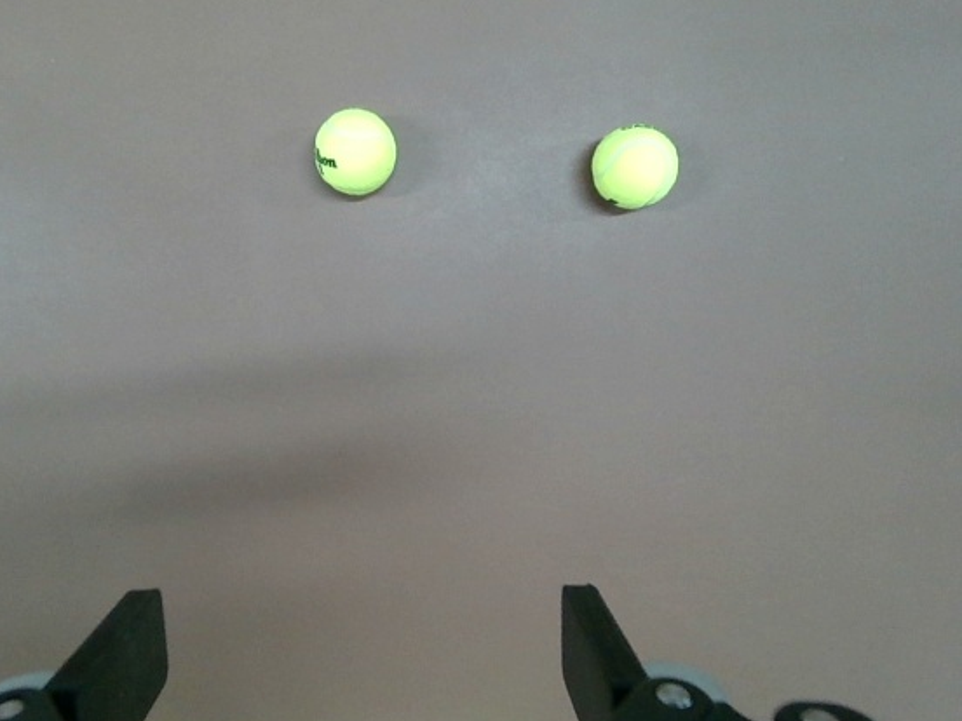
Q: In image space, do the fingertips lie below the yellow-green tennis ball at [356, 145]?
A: yes
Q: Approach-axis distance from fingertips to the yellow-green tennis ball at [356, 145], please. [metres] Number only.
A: 0.398
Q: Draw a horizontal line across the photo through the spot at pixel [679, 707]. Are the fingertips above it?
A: yes
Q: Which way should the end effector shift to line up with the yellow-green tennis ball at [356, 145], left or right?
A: left
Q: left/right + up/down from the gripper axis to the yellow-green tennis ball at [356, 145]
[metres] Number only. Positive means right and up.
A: -0.027, 0.181
